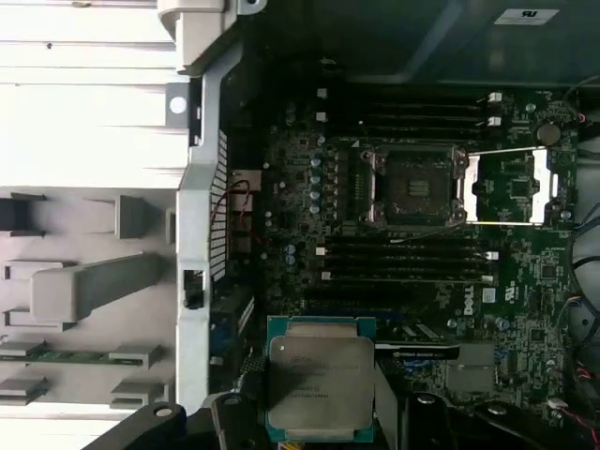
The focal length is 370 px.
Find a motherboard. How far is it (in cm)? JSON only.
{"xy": [413, 210], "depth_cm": 33.0}
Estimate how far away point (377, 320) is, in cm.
32.2
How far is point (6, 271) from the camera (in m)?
0.337
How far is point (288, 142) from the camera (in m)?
0.333
